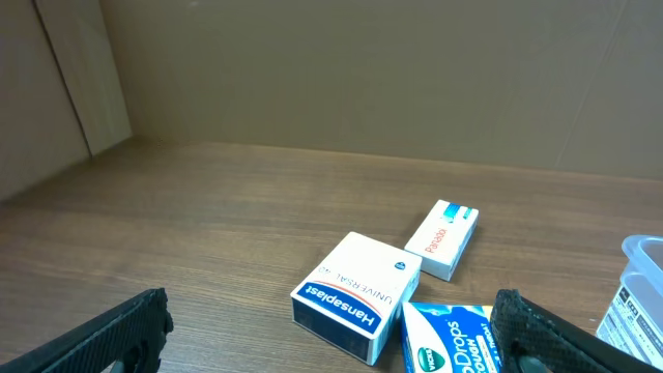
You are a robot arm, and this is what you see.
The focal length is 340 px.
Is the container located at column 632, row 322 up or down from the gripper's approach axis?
Down.
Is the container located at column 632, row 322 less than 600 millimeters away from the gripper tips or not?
Yep.
